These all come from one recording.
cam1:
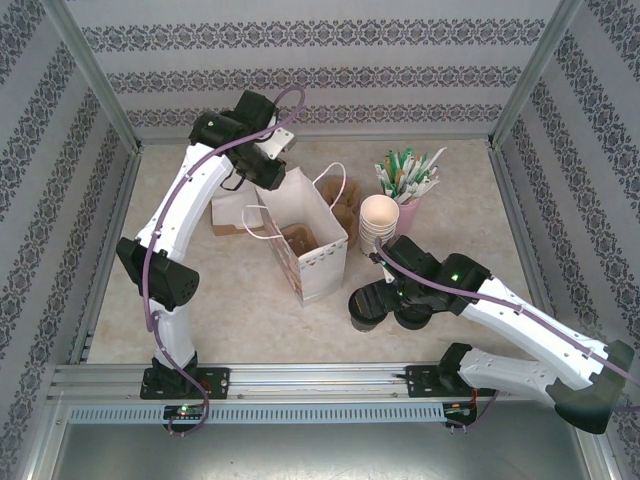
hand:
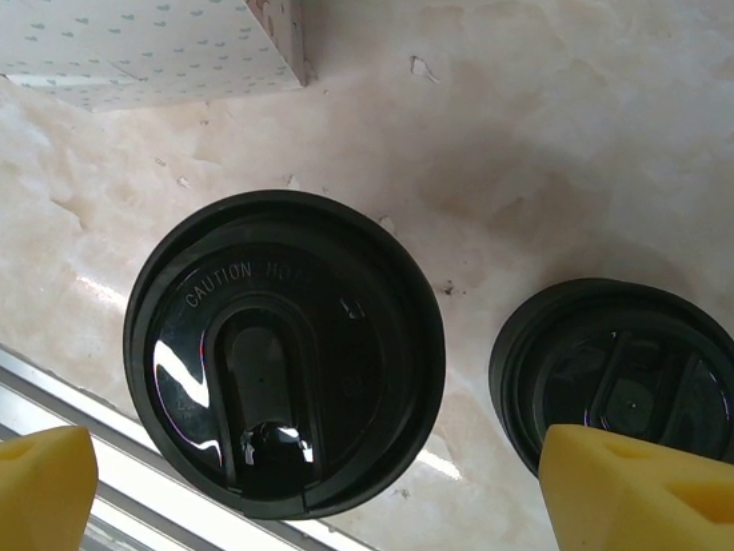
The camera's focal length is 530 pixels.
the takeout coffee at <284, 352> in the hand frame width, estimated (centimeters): 8.2
